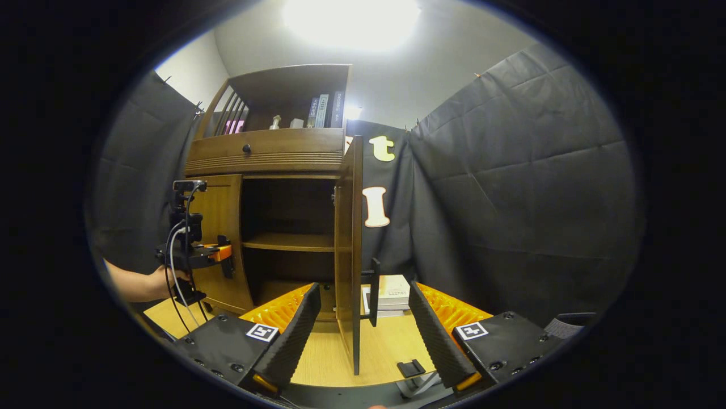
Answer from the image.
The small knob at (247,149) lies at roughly 447 millimetres from the camera.
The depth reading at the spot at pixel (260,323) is 72 millimetres.
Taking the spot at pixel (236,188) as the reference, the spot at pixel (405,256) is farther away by 706 millimetres.
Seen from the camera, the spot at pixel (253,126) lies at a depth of 733 millimetres.
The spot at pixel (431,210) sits 1111 millimetres from the camera.
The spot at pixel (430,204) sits 1130 millimetres from the camera.
